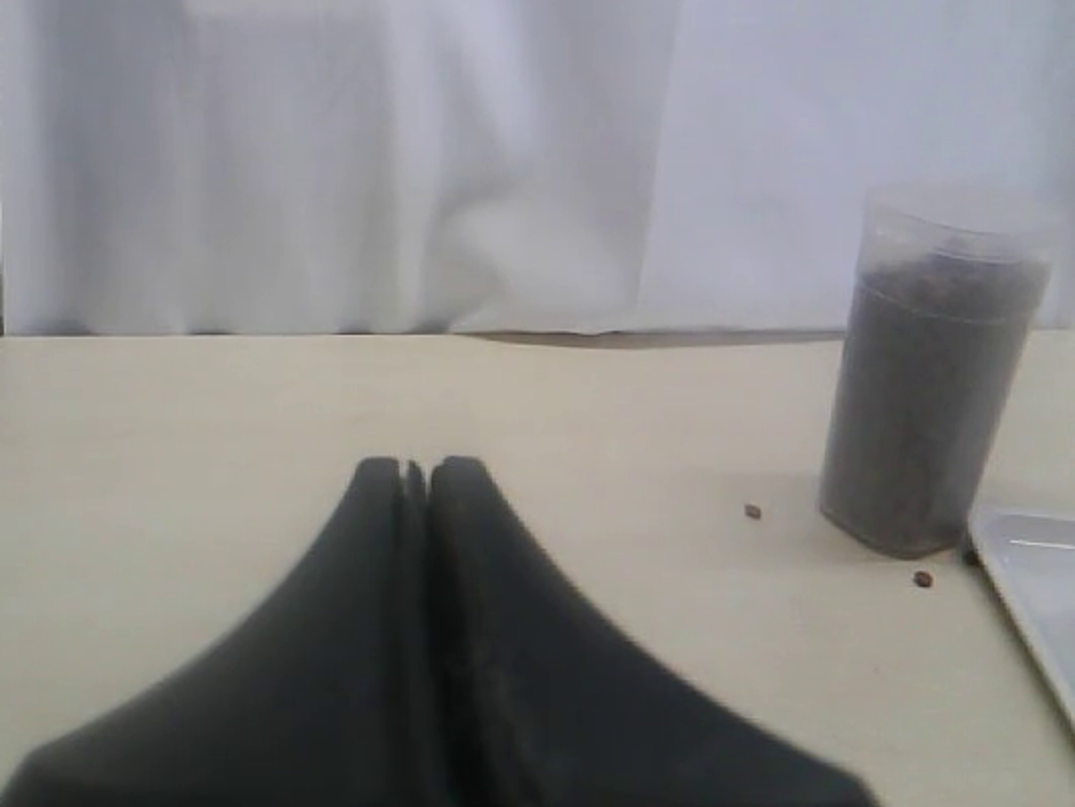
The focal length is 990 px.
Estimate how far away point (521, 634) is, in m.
0.077
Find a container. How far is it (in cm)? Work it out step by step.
Position in the image: (926, 378)
Opposite edges: (901, 557), (969, 187)
Apparent size = sqrt((969 - 901)^2 + (557 - 187)^2) = 376 px
True size: about 18.7 cm
Distance = focal length * true size / apparent size = 990 * 18.7 / 376 = 49.2 cm
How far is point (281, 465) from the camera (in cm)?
58.7
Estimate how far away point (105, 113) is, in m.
0.679
